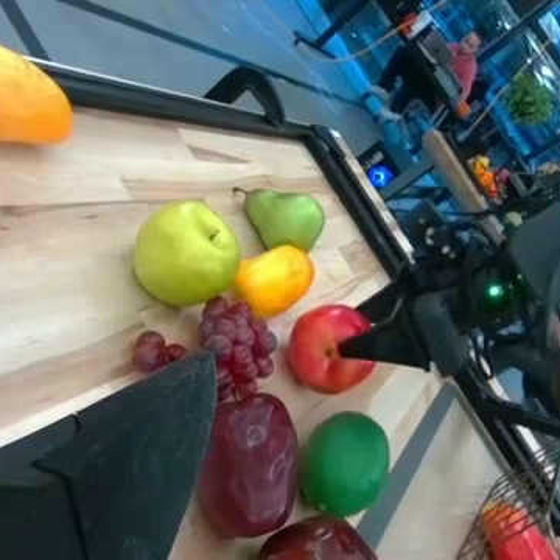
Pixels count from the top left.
1. If you packed items into a bag while scanning the picture left to right, would the green apple @ (187, 249) go in after the green pear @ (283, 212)?
no
2. Which side of the green apple @ (187, 249) needs a block so the green pear can't slide sideways into it, left or right, from the camera's view?
right
3. Does `assert z(the green pear) >= z(the dark maroon apple @ (322, 537))` pass, with z the distance along the camera's optical axis?
yes
4. Rebuilding this photo as paper cutout layers, should the green apple @ (187, 249) be placed in front of the green pear?
yes
